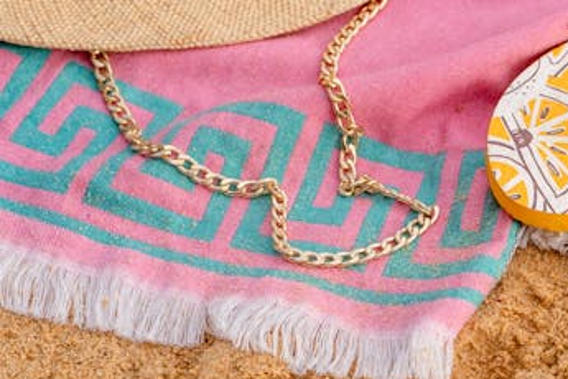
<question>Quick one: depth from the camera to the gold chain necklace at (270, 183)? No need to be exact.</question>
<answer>96 centimeters</answer>
